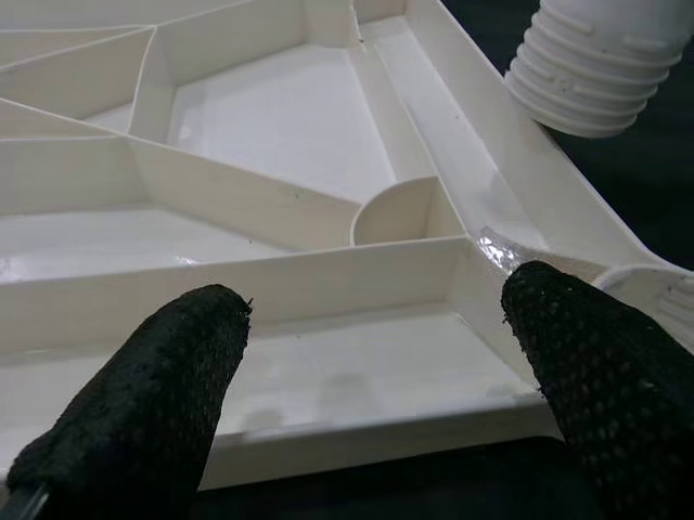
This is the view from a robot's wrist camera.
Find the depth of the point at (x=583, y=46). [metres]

0.157 metres.

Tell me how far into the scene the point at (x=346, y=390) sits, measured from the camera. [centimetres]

Estimated at 14.8 centimetres.

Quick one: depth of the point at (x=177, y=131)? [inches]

Maybe 9.2 inches.

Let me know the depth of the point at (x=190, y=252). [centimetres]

Somewhere near 18.4 centimetres.

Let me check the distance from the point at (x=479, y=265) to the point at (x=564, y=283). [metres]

Around 0.068 metres.

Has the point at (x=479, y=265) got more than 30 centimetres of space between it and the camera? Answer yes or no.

no

